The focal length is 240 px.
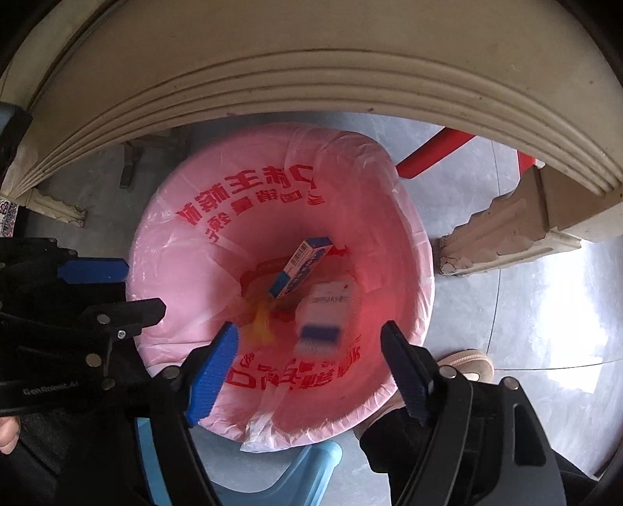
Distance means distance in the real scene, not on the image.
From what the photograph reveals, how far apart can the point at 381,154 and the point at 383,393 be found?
6.34 inches

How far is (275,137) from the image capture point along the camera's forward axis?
0.570ft

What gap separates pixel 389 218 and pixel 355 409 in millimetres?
135

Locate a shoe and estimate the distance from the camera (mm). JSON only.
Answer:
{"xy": [467, 362], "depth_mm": 307}

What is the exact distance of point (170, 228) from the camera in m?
0.208

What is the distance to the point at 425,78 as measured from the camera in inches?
2.01

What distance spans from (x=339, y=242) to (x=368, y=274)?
0.240 feet

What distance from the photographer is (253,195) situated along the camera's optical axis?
0.864 feet

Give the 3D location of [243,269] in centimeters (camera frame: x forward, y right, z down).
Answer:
(35.4, -9.9, 1.0)

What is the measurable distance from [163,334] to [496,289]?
1.758 ft

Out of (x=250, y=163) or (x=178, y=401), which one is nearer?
(x=178, y=401)

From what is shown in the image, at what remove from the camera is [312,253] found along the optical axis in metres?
0.322

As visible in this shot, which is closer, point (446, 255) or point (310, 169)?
point (310, 169)

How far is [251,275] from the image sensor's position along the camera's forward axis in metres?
0.378

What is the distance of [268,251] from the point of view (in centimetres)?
36.6

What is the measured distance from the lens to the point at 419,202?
407 millimetres

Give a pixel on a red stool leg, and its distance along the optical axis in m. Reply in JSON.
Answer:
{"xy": [432, 152], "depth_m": 0.315}

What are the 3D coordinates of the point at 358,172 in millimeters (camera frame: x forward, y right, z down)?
(165, 36, -67)

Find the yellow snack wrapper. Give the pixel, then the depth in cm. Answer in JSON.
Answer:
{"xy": [261, 321], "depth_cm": 34.3}

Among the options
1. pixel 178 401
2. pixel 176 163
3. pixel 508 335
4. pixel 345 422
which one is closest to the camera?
pixel 178 401

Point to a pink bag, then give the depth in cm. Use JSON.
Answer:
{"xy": [218, 241], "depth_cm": 27.5}
